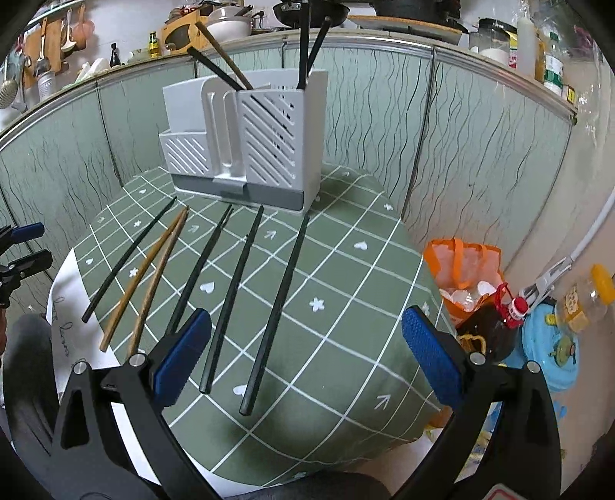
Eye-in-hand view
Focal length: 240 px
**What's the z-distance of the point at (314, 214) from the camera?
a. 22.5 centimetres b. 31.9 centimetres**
b

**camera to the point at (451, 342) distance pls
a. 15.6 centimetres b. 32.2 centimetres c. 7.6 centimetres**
c

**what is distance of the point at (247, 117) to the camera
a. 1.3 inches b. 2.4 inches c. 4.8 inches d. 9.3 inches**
d

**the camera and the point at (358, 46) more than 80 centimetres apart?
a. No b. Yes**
a

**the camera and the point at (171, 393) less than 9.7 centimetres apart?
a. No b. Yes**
b

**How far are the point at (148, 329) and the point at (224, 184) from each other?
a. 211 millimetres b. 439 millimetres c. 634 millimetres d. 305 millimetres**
a

